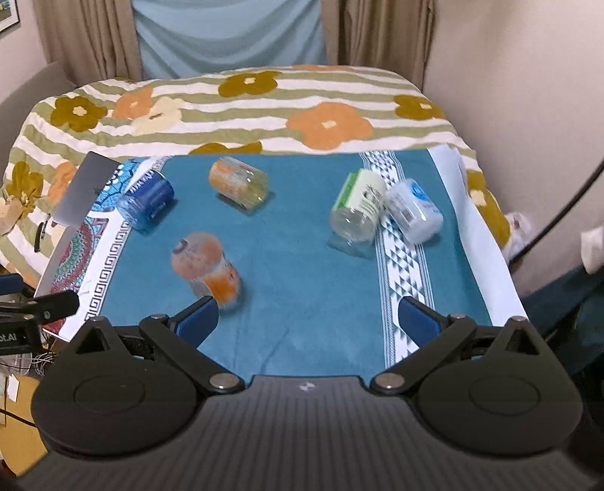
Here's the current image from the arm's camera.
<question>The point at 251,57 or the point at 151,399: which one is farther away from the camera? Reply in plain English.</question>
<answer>Out of the point at 251,57 and the point at 151,399, the one further from the camera is the point at 251,57.</answer>
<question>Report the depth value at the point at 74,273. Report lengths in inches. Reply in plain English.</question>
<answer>In camera coordinates, the point at 74,273 has a depth of 13.6 inches.</answer>
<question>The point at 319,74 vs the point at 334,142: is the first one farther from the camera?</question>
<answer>Yes.</answer>
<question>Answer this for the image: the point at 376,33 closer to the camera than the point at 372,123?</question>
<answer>No.</answer>
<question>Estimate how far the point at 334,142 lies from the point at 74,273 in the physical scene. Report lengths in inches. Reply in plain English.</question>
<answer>A string stretched from the point at 74,273 to the point at 334,142 would measure 29.8 inches.</answer>
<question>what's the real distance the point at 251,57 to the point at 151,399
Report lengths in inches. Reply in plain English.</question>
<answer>Going straight from the point at 251,57 to the point at 151,399 covers 67.4 inches.</answer>
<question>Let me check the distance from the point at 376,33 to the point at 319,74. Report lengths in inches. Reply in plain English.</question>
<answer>The 3D distance between the point at 376,33 and the point at 319,74 comes to 18.1 inches.</answer>
